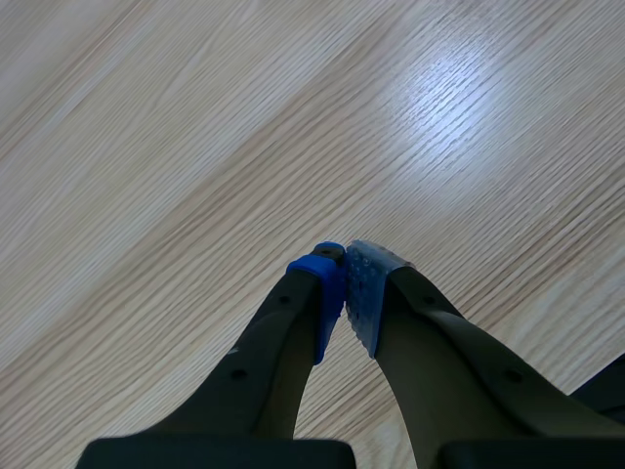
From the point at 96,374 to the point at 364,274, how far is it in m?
0.200

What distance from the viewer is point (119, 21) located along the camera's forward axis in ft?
0.983

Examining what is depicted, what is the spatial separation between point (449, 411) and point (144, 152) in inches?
9.80

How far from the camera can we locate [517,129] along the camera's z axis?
0.180m

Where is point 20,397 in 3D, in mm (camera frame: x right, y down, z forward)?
(-189, 100, 243)

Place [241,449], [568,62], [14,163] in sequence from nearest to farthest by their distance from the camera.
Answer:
[241,449]
[568,62]
[14,163]

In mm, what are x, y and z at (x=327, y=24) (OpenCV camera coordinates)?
(7, -131, 230)

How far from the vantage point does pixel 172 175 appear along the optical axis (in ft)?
0.801

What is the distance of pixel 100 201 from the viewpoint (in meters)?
0.260

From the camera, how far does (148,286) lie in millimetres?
230

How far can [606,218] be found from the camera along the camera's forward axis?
160mm

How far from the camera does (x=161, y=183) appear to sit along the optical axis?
24.5 cm

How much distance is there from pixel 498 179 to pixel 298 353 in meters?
0.138

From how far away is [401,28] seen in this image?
213 mm

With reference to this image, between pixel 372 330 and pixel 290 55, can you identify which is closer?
pixel 372 330

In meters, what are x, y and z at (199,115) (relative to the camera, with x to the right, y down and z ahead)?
(-0.075, -0.082, 0.248)

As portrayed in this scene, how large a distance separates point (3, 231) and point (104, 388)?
0.160 m

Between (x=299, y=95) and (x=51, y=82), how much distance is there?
8.98 inches

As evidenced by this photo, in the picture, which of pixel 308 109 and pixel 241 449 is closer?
pixel 241 449

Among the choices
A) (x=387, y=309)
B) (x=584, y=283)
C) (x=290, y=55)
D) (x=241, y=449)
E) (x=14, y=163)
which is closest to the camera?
(x=241, y=449)

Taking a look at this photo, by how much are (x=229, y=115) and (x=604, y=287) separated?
0.214 metres

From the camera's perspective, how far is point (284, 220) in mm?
210

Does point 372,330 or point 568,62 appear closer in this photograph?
point 372,330
